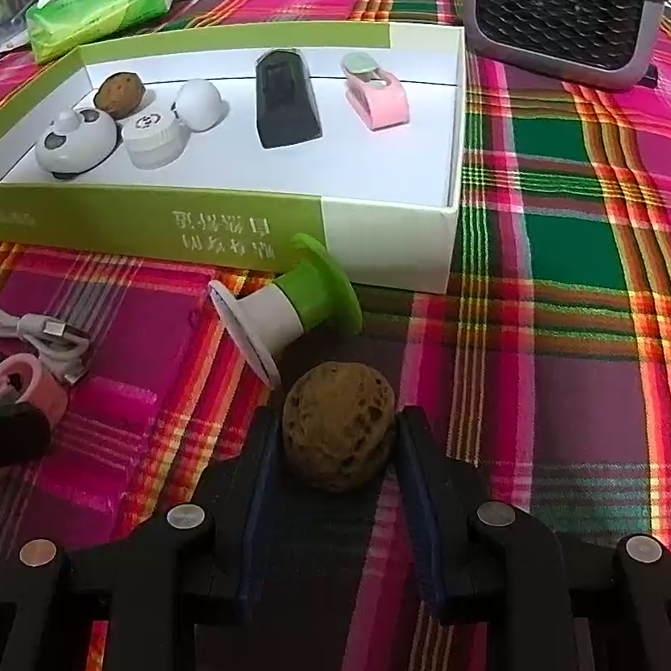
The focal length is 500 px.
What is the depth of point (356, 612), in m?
0.099
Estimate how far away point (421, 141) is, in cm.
20.9
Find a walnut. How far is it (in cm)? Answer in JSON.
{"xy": [338, 438], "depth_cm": 10.5}
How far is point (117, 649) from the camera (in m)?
0.048
